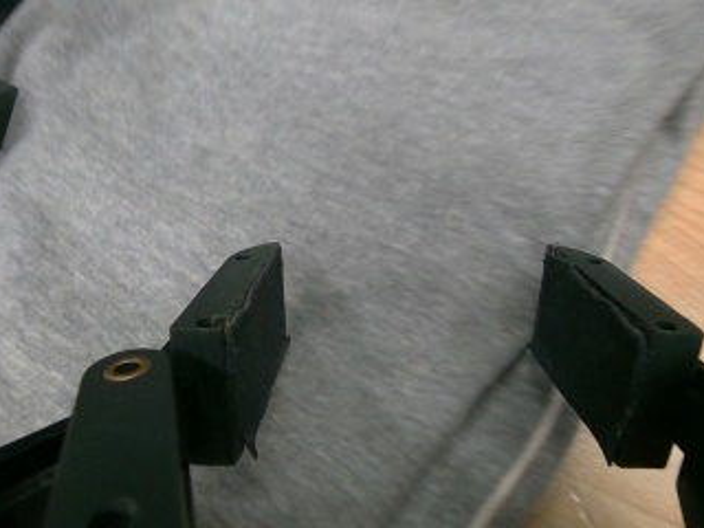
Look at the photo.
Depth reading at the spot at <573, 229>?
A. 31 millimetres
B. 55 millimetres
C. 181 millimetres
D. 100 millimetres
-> D
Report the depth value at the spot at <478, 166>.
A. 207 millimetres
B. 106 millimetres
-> B
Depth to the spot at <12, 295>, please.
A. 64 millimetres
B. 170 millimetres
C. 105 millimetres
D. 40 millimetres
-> C
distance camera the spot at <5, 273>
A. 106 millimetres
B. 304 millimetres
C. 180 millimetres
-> A
